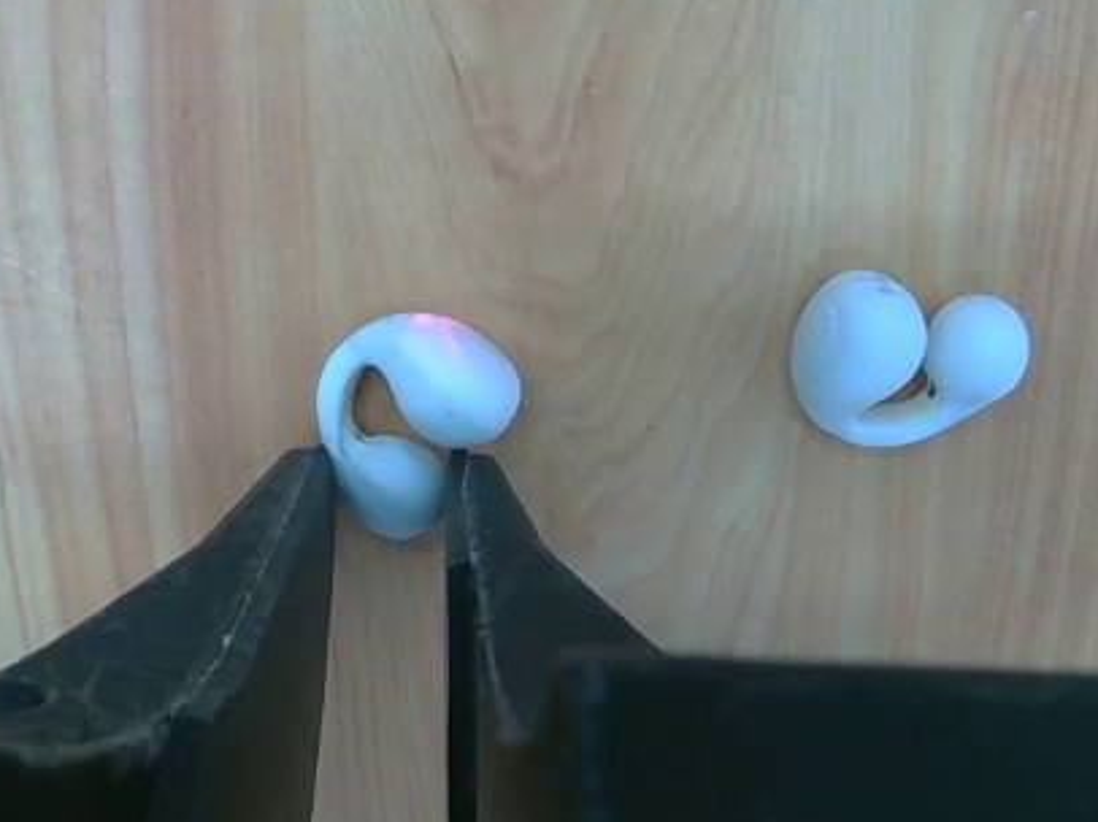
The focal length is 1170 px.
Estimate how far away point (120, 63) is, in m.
0.14
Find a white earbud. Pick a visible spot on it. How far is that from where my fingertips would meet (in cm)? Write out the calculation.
Where the fingertips would meet: at (372, 491), depth: about 14.9 cm
White earbud: at (864, 344), depth: about 13.5 cm
Ahead = object depth - fingertip depth = 13.5 - 14.9 = -1.4 cm
Right of the fingertips: about 5.8 cm
Down from the fingertips: about -1.9 cm
Total distance = sqrt(ahead^2 + right^2 + down^2) = sqrt((-1.4)^2 + 5.8^2 + (-1.9)^2) = 6.3 cm
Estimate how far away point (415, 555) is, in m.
0.16
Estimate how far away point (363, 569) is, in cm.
15.6
